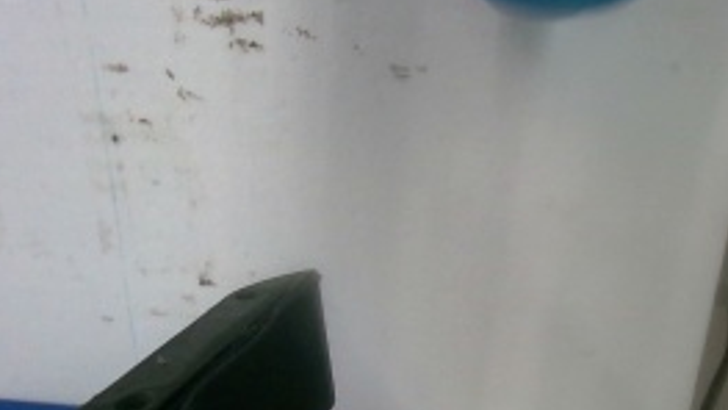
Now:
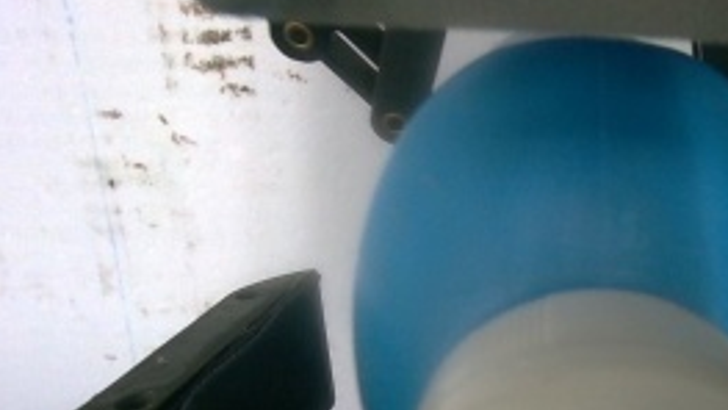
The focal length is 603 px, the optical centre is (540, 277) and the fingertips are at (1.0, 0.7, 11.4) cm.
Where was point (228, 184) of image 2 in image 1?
[233, 141]
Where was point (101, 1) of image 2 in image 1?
out of view
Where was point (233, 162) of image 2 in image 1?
[240, 118]
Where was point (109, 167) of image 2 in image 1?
[113, 122]
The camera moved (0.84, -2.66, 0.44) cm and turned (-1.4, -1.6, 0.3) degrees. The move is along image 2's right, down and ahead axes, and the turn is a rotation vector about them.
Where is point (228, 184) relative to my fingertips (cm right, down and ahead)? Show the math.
Same point in image 1: (233, 141)
Lens distortion: small
Corrected for the turn = (233, 141) rotated by (1.4, 1.6, -0.3) degrees = (251, 129)
Parallax in y = 129 − 184 = -55 px
Pixels from centre = 129 − 277 = -148 px
Depth = (focal length × move down − pixels from centre × move ahead) / parallax = (603 × (-2.66) − (-148) × 0.44) / (-55) = (-1603.98 − (-65.12)) / (-55) = -1538.86 / (-55) = 28.0 cm
Right of the camera = (x − centre x) × depth / focal length = (228 − 540) × 28.0 / 603 = -14.5 cm
Down from the camera = (y − centre y) × depth / focal length = (184 − 277) × 28.0 / 603 = -4.3 cm
From the fingertips = (right, down, depth) − fingertips = (-14.5, -4.3, 28.0) − (1.0, 0.7, 11.4) = (-15.5, -5.0, 16.6) cm
Between the fingers? no
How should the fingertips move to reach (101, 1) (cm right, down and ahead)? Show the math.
Same point in image 1: out of view, so can't triangulate
Depth ≈ 24.9 cm
Right of the camera ≈ -18.4 cm
Down from the camera ≈ -11.5 cm
From the fingertips = (right, down, depth) − fingertips = (-18.4, -11.5, 24.9) − (1.0, 0.7, 11.4) = (-19.4, -12.2, 13.5) cm
Between the fingers? no
